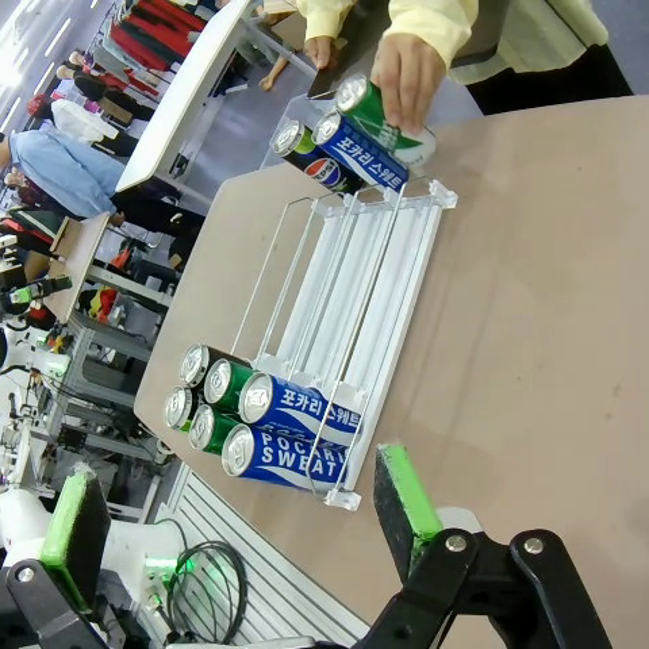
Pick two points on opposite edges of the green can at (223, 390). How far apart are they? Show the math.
Real size ≈ 5.3 cm
Edge pixels: (216, 408), (234, 363)
Size in the image = √((234 - 216)² + (408 - 363)²) = 48 px
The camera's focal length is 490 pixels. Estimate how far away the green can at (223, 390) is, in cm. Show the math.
Depth = focal length · real size / size in the image = 490 · 5.3 / 48 = 54.1 cm
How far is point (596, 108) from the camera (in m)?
0.406
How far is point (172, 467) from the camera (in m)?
2.786
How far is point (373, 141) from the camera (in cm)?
56.3
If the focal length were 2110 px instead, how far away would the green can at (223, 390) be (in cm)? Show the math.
Depth = focal length · real size / size in the image = 2110 · 5.3 / 48 = 233.0 cm
